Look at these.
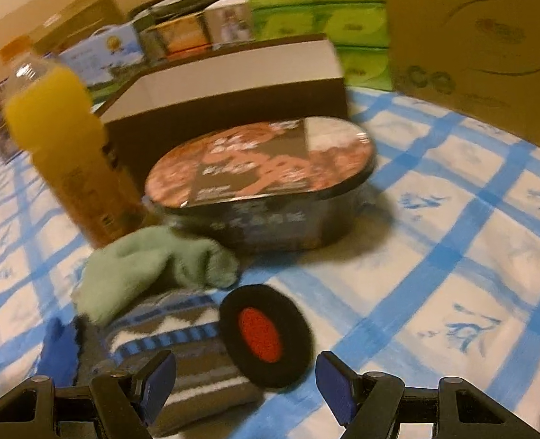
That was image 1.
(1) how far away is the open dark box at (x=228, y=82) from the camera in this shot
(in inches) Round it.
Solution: Relative to the camera, the open dark box at (x=228, y=82) sits at a depth of 24 in.
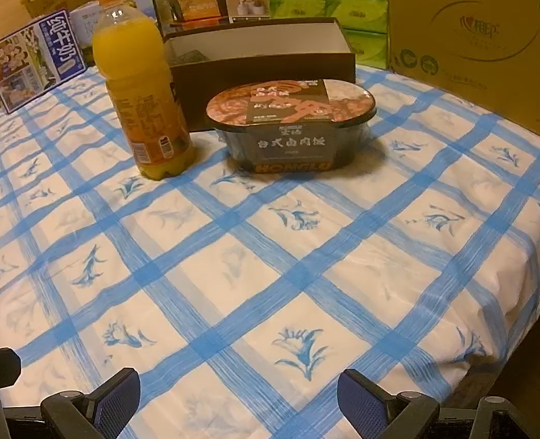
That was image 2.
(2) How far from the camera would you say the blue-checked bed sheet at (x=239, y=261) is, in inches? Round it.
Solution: Relative to the camera, the blue-checked bed sheet at (x=239, y=261) sits at a depth of 16 in.
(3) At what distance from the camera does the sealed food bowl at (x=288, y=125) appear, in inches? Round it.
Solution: The sealed food bowl at (x=288, y=125) is at a depth of 17 in.
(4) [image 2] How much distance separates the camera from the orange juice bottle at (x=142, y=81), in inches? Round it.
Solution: By my estimate, the orange juice bottle at (x=142, y=81) is 17 in from the camera.
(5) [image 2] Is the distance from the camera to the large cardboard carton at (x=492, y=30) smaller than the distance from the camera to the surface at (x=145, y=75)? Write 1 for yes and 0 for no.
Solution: 0
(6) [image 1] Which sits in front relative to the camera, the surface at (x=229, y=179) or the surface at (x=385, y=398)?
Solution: Looking at the surface at (x=229, y=179) and the surface at (x=385, y=398), what sits nearer the lens is the surface at (x=385, y=398).
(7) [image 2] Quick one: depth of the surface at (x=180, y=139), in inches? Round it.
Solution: The surface at (x=180, y=139) appears at a camera distance of 20 in.
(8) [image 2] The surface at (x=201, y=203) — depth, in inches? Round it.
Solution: The surface at (x=201, y=203) appears at a camera distance of 19 in.
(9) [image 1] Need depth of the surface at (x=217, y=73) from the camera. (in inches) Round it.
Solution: In camera coordinates, the surface at (x=217, y=73) has a depth of 23 in.
